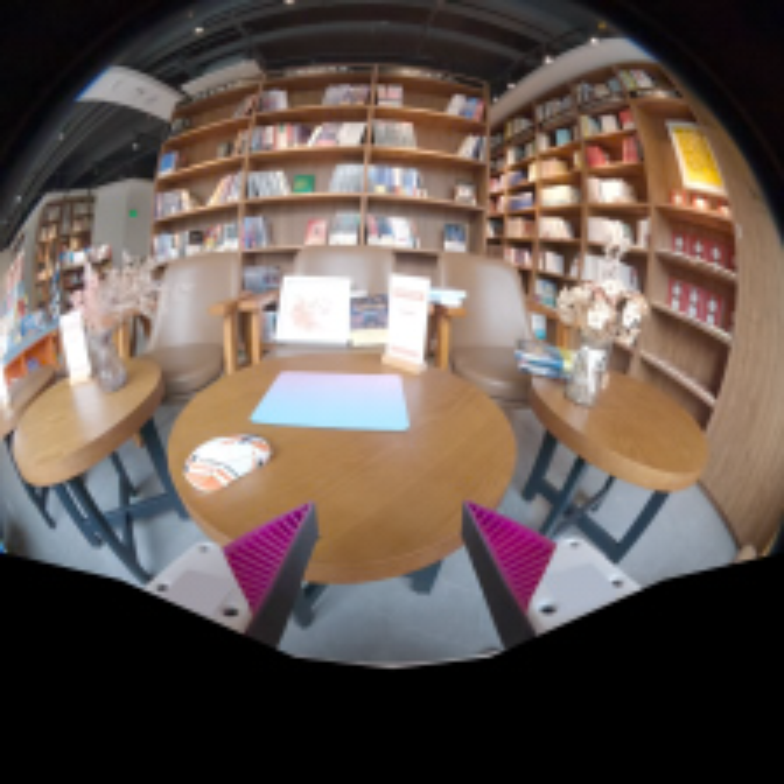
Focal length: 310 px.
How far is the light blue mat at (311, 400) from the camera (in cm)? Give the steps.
Actual size ≈ 26.1 cm
Opposite edges: (260, 400), (404, 400)
Size in pixels = 404 - 260 = 144 px
Depth = focal length × actual size / size in pixels = 310 × 26.1 / 144 = 56.2 cm
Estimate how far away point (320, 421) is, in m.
0.472
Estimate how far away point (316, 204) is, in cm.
193.1
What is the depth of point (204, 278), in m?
1.104
